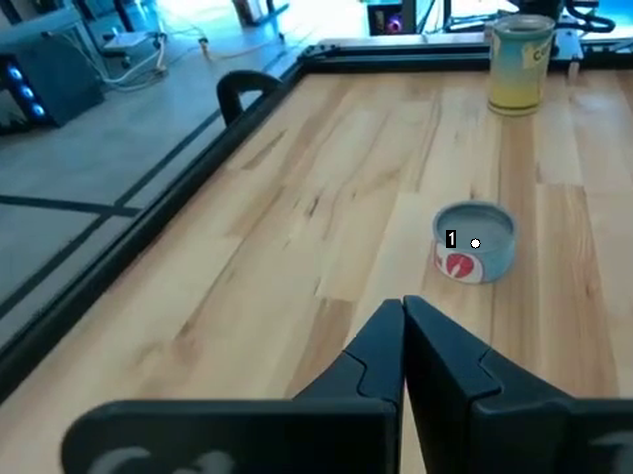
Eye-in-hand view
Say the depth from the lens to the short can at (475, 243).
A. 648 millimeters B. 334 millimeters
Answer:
B
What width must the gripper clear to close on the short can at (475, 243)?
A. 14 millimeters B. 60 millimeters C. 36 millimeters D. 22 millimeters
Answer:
B
